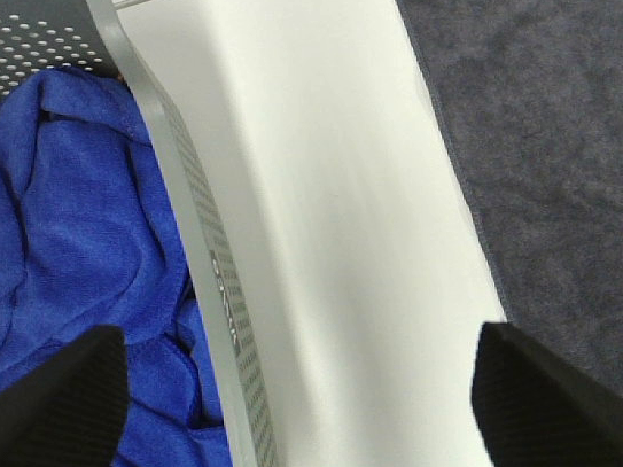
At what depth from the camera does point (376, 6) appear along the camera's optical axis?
0.42 meters

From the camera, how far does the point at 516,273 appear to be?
400 millimetres

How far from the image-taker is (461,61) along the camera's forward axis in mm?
415

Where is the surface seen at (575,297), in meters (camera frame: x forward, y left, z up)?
(0.397, -0.181, -0.044)

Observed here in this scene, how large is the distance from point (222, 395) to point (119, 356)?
134mm

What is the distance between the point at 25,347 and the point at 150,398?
8.2cm

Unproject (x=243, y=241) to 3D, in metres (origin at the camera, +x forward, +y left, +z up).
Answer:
(0.406, 0.049, -0.006)

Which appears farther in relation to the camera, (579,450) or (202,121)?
(202,121)

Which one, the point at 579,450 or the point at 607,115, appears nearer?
the point at 579,450

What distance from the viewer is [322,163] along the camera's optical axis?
41.1cm

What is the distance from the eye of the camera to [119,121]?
1.112 ft

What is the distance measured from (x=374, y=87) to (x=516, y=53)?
0.11m

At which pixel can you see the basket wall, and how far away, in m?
(210, 287), 0.247 m

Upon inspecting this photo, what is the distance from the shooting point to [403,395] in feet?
1.29

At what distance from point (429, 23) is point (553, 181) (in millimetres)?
146

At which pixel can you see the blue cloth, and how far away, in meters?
(38, 230), 0.339 meters

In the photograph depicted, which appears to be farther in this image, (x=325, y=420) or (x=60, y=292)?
(x=325, y=420)

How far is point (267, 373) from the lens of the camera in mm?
397

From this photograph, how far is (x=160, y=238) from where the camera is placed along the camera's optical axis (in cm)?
33.8
